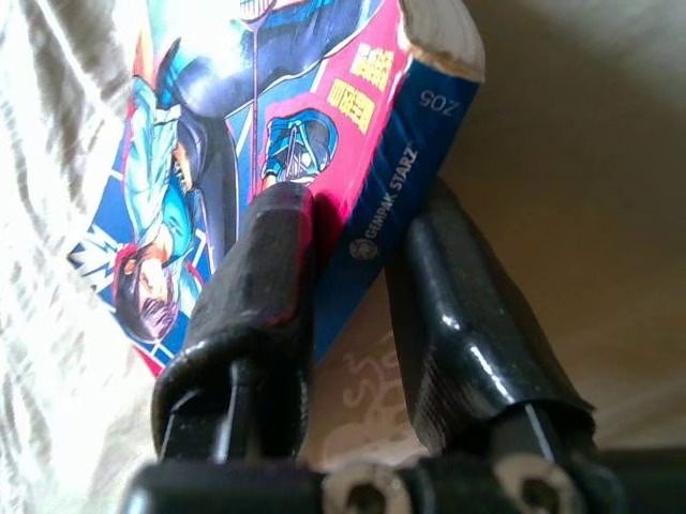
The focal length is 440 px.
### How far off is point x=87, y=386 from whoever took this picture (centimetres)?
23 cm.

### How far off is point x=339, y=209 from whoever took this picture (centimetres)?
7 cm.

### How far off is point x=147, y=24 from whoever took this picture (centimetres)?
16 cm.

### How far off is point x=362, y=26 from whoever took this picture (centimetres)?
8 cm.

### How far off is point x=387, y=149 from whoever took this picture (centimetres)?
6 cm.

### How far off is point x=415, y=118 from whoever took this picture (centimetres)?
6 cm.

